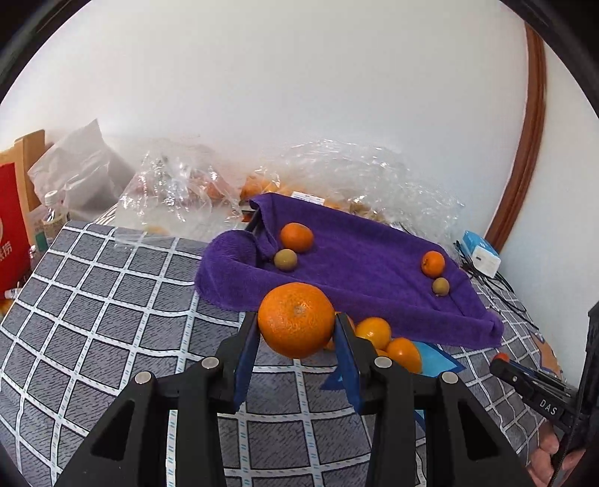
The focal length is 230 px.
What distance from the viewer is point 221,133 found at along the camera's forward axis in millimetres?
403

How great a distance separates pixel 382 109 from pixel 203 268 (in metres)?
0.465

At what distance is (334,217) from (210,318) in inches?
9.84

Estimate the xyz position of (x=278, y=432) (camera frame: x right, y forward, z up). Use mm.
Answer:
(-11, 114, -107)

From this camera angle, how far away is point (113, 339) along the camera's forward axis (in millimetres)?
126

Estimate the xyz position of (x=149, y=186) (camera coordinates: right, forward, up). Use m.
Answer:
(-0.194, 0.250, 0.097)

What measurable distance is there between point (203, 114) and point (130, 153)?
20.6 cm

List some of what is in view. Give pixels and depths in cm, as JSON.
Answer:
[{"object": "mandarin", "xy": [296, 320], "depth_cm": 10.2}, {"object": "bed cover", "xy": [112, 292], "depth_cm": 15.7}, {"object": "purple towel", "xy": [356, 277], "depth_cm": 27.0}, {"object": "greenish-brown fruit", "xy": [285, 260], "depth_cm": 23.6}, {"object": "orange", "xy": [296, 236], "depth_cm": 26.8}]

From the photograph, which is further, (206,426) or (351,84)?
(351,84)

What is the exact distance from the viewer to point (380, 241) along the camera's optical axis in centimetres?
36.3

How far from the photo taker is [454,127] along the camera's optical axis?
39.7 cm

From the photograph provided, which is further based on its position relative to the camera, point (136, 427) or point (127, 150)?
point (127, 150)

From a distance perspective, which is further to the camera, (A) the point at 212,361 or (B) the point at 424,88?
(B) the point at 424,88

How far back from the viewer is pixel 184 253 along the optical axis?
224mm

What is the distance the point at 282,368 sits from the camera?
0.155 metres

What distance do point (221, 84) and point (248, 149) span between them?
0.157 m

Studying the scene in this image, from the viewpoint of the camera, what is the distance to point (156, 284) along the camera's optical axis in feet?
0.604

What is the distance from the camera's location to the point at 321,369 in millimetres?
162
